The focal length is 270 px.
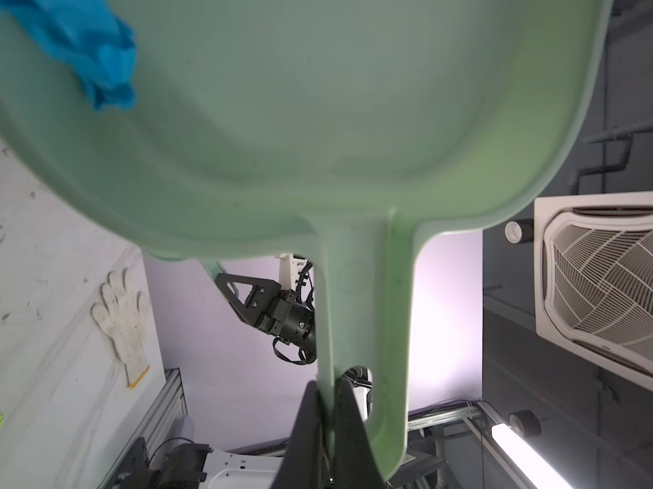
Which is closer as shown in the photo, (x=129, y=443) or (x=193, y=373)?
(x=129, y=443)

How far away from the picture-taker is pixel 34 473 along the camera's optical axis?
13.66 inches

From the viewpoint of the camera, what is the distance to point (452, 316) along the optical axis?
33.92 inches

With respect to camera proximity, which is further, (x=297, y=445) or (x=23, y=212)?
(x=23, y=212)

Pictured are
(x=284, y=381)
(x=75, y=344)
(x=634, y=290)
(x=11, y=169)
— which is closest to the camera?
(x=11, y=169)

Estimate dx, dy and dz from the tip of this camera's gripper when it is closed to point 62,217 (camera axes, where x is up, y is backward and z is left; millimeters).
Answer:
(88, -336, 408)

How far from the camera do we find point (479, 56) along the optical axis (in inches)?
3.52

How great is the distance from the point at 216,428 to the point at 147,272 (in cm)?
47.0

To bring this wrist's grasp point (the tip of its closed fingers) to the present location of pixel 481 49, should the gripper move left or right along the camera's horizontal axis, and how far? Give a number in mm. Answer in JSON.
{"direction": "right", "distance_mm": 50}

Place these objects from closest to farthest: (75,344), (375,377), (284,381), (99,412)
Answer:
1. (375,377)
2. (75,344)
3. (99,412)
4. (284,381)

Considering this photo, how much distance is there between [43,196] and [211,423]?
0.695m

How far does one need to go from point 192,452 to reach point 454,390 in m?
0.781

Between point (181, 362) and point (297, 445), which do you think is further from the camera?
point (181, 362)

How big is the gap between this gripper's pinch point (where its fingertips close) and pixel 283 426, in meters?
0.900

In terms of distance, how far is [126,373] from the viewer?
54.5cm

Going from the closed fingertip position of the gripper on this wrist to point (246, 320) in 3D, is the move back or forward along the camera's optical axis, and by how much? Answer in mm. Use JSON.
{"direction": "forward", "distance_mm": 300}

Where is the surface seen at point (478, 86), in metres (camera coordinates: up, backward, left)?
(0.050, -0.092, -0.052)

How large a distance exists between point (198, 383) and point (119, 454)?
0.289 meters

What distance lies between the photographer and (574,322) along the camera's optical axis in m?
1.476

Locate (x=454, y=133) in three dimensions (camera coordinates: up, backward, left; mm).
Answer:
(37, -96, -45)

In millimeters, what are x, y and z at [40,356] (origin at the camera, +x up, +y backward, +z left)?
(-139, -370, 378)

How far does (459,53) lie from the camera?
8.9cm

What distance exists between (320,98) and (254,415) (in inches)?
36.75

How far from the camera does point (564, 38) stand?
0.079 meters

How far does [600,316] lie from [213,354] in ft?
5.816

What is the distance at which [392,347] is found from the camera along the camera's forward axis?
0.088m

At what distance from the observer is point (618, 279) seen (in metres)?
1.264
